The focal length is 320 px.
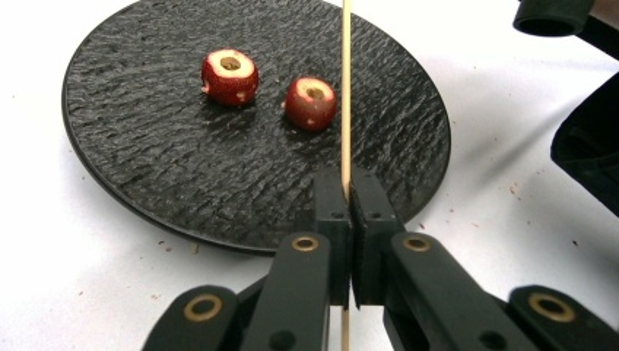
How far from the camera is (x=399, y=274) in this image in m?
0.07

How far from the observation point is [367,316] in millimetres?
133

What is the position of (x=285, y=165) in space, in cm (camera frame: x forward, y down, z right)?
(16.2, -0.5, -1.2)

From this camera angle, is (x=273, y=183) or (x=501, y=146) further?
(x=501, y=146)

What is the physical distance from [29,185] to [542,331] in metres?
0.19

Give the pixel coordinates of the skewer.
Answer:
(346, 94)

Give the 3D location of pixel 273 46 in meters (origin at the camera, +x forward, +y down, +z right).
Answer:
(0.218, -0.089, -0.025)

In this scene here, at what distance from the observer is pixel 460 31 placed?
12.50 inches

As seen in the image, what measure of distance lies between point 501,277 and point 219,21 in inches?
9.08

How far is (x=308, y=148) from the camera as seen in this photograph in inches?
6.84

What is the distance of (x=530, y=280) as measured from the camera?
0.543ft

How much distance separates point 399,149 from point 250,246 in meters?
0.10

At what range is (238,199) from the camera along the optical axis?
14.0 cm

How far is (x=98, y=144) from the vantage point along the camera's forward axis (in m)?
0.13

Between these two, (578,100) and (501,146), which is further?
(578,100)

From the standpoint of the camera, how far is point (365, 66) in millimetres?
222

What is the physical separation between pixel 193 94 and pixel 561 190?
0.24 metres

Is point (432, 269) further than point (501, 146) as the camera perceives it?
No

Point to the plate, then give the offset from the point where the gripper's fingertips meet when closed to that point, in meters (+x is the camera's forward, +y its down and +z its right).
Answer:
[183, 176], offset (0.027, -0.007, -0.066)
